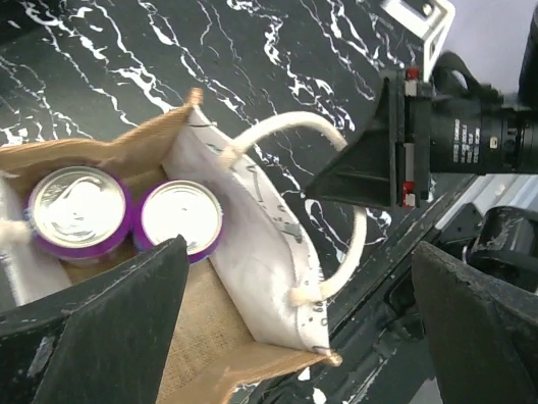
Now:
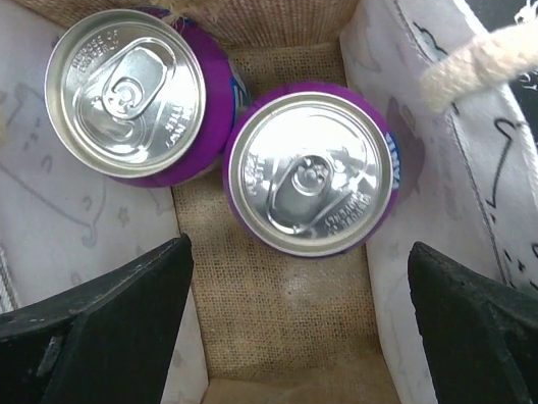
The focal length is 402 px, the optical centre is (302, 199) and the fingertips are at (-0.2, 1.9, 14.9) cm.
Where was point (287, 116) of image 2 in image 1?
[165, 195]
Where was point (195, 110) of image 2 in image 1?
[117, 205]
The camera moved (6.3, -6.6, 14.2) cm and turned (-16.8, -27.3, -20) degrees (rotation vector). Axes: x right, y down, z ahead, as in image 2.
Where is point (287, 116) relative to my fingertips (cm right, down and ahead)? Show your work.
In image 1: (165, 195)
Lens distortion: small
With the camera's turn undone = (165, 195) rotated by (16.8, 27.3, 20) degrees = (389, 62)
Parallax in x = 389 − 287 = 102 px
Pixels from centre = 389 − 302 = 87 px
Depth = (focal length × move right − pixels from centre × move ahead) ÷ parallax = (402 × 6.3 − 87 × 14.2) ÷ 102 = (2532.6 − 1235.4) ÷ 102 = 1297.2 ÷ 102 = 12.7 cm
Right of the camera = (x − centre x) × depth ÷ focal length = (287 − 302) × 12.7 ÷ 402 = -0.5 cm
Down from the camera = (y − centre y) × depth ÷ focal length = (116 − 199) × 12.7 ÷ 402 = -2.6 cm
Offset = (right, down, depth) − fingertips = (-0.5, -2.6, 12.7) − (-0.2, 1.9, 14.9) = (-0.3, -4.5, -2.2) cm
Between the fingers? no
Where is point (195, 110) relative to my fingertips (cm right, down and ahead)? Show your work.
In image 1: (117, 205)
Lens distortion: small
With the camera's turn undone = (117, 205) rotated by (16.8, 27.3, 20) degrees = (343, 60)
Parallax in x = 343 − 195 = 148 px
Pixels from centre = 343 − 302 = 41 px
Depth = (focal length × move right − pixels from centre × move ahead) ÷ parallax = (402 × 6.3 − 41 × 14.2) ÷ 148 = (2532.6 − 582.2) ÷ 148 = 1950.4 ÷ 148 = 13.2 cm
Right of the camera = (x − centre x) × depth ÷ focal length = (195 − 302) × 13.2 ÷ 402 = -3.5 cm
Down from the camera = (y − centre y) × depth ÷ focal length = (110 − 199) × 13.2 ÷ 402 = -2.9 cm
Offset = (right, down, depth) − fingertips = (-3.5, -2.9, 13.2) − (-0.2, 1.9, 14.9) = (-3.3, -4.8, -1.7) cm
Between the fingers? no
